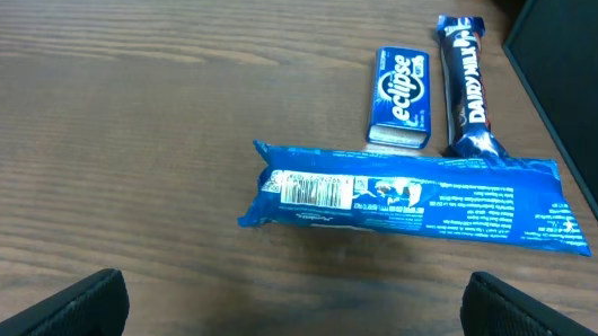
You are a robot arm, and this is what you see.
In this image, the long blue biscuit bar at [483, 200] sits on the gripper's right.
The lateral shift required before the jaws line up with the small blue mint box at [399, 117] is 70 mm to the right.
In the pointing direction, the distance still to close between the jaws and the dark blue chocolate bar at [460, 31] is 224 mm.
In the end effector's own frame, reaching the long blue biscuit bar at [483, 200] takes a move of 97 mm to the right, 26 mm down and 86 mm forward.
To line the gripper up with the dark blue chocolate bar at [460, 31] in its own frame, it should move 130 mm to the right and 39 mm up.
